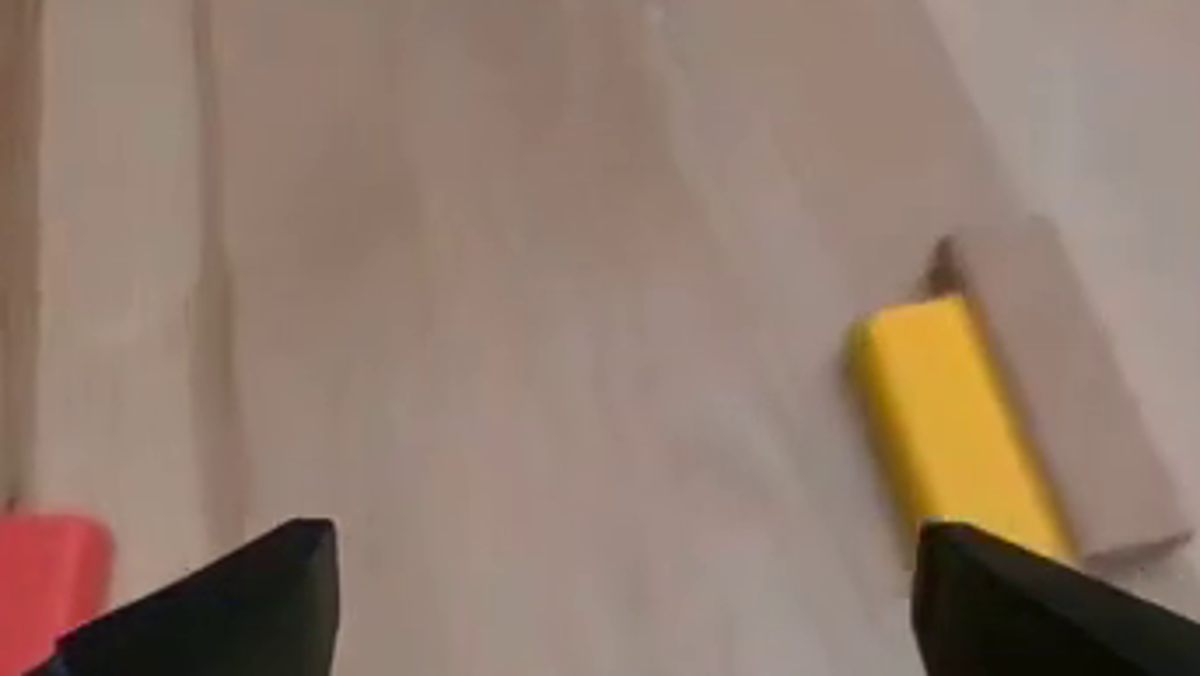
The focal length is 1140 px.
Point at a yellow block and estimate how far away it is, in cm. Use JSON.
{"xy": [956, 418], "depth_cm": 22.7}
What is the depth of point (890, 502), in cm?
23.5
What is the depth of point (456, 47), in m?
0.30
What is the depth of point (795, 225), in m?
0.27
